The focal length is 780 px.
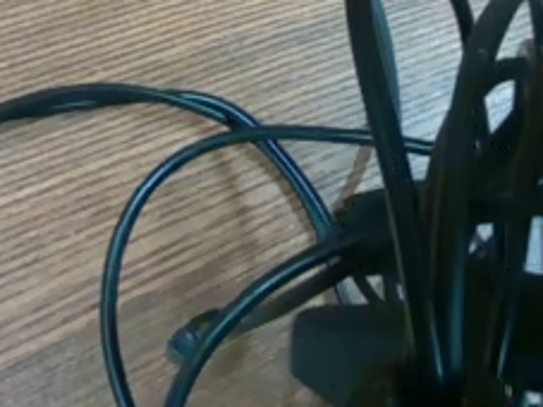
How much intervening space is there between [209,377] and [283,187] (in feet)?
0.194

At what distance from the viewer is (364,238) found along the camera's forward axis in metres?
0.160

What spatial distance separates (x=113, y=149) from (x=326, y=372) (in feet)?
0.386

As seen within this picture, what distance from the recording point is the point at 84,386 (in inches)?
8.80

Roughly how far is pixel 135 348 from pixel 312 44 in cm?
10.7

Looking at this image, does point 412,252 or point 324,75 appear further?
point 324,75

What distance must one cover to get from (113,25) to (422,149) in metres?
0.104

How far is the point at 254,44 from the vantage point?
0.818 ft

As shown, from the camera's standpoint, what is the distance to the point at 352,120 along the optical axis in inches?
10.17

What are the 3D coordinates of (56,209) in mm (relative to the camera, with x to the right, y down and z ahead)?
(-56, 1, 226)

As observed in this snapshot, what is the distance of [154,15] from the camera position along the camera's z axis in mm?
240

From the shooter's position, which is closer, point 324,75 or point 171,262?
point 171,262

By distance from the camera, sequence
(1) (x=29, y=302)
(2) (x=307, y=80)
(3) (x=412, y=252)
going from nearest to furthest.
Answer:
(3) (x=412, y=252) → (1) (x=29, y=302) → (2) (x=307, y=80)

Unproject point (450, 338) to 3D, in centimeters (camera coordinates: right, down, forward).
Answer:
(2.1, 1.6, 9.1)

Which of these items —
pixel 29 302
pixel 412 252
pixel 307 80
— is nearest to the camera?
pixel 412 252

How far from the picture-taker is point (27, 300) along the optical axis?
0.221m

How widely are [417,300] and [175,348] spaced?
0.145m

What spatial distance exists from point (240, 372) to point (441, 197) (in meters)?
0.147

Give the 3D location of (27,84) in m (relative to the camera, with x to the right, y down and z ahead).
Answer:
(-0.065, -0.033, 0.226)

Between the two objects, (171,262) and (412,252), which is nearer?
(412,252)

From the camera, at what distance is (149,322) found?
23.1cm

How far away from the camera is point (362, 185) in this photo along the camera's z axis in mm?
257

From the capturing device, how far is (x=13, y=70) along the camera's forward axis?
0.225 metres
